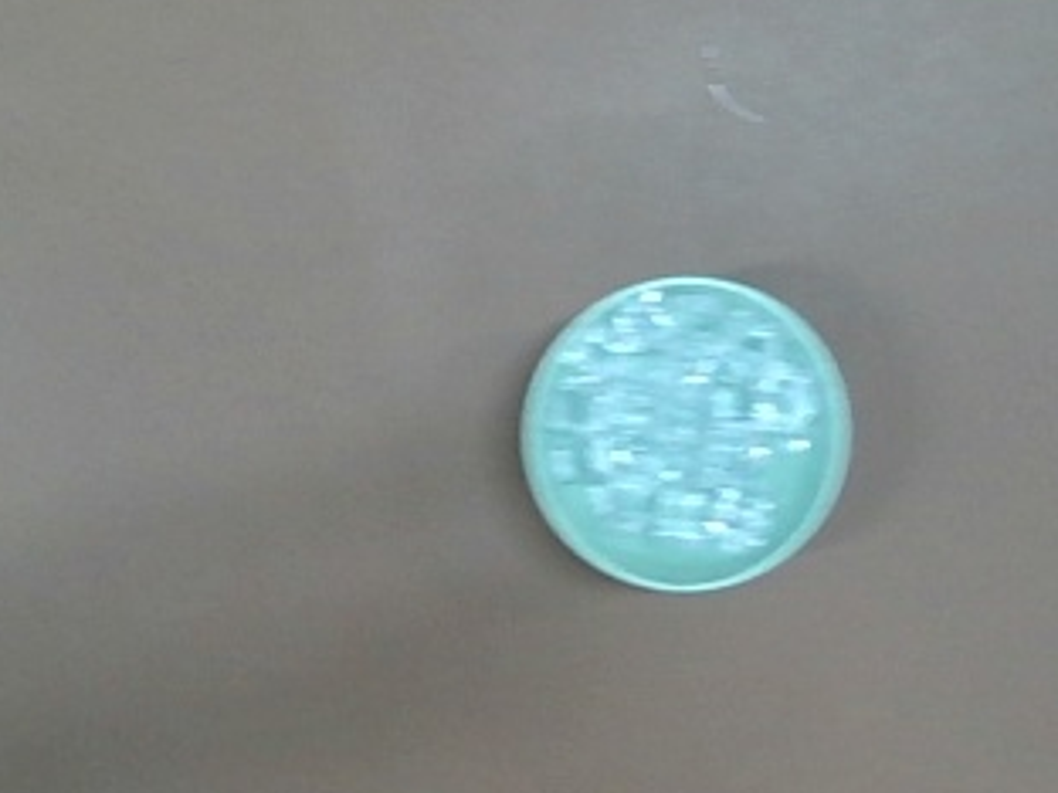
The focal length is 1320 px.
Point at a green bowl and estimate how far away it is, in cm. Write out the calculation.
Position in the image: (690, 415)
Edges: (523, 435), (849, 435)
Apparent size = 849 - 523 = 326 px
Real size ≈ 13.8 cm
Distance = focal length * real size / apparent size = 1320 * 13.8 / 326 = 55.9 cm
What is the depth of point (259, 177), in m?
0.589
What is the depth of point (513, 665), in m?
0.629
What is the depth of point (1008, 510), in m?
0.611
